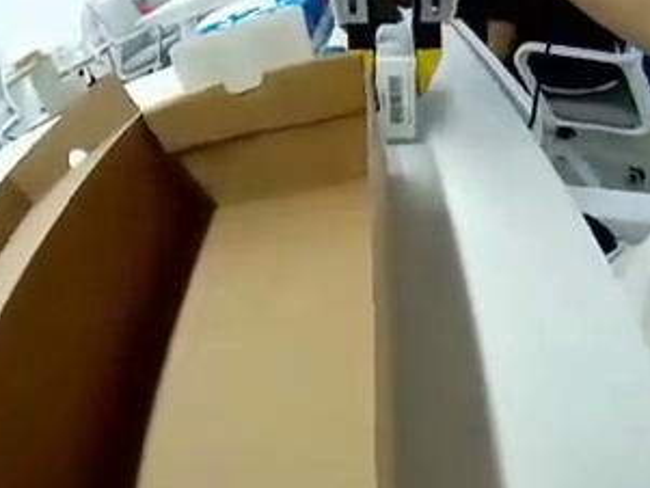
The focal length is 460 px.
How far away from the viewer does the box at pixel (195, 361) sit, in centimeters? 22.4 centimeters from the camera.
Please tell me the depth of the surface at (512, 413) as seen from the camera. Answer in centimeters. Depth: 16.5 centimeters.
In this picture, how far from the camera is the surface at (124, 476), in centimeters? 18.1 centimeters.
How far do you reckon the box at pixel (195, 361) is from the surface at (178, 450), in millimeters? I get 50 millimeters.
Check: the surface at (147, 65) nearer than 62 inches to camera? no
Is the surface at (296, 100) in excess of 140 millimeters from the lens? yes
